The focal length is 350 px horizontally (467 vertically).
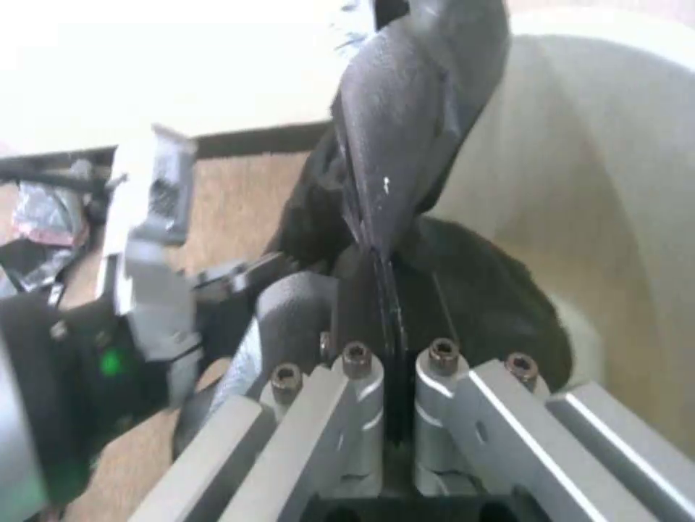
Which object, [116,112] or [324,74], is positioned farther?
[116,112]

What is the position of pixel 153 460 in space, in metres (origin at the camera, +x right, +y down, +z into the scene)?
(-0.321, 0.246, 0.573)

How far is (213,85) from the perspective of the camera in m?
0.687

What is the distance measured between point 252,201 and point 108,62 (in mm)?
369

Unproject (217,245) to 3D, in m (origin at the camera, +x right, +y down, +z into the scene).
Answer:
(-0.272, -0.023, 0.728)

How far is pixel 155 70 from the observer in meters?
0.708

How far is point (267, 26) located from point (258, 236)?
0.934 ft

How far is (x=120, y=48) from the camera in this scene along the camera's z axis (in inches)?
27.06

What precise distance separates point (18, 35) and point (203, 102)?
0.411 metres

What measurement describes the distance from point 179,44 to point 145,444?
0.531m

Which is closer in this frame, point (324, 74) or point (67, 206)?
point (324, 74)

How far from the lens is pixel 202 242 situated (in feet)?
2.454

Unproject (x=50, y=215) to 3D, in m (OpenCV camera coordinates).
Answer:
(-0.720, -0.081, 0.841)

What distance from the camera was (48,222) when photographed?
84.0 centimetres

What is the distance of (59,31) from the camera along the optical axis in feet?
2.306

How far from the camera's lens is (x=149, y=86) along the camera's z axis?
74.7cm

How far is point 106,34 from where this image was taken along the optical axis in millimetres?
672

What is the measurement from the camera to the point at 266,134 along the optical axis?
737 millimetres

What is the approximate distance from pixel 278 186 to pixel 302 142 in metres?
0.084

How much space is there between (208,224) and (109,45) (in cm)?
31.9
